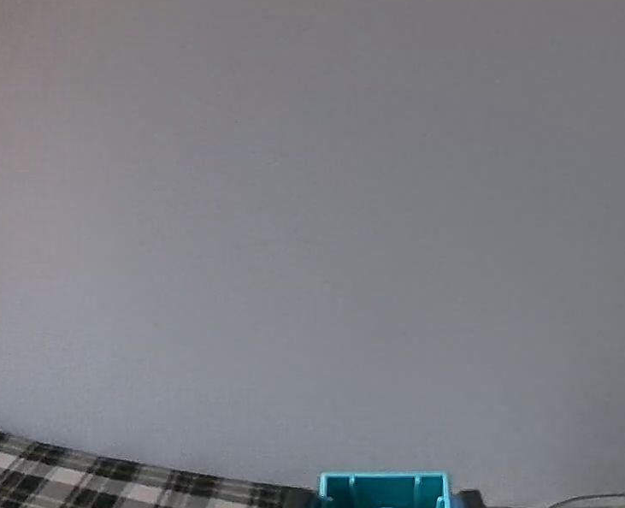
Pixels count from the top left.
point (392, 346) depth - 38.7 cm
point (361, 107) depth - 36.9 cm
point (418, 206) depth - 37.5 cm
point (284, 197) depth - 38.0 cm
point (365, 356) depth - 38.9 cm
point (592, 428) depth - 38.5 cm
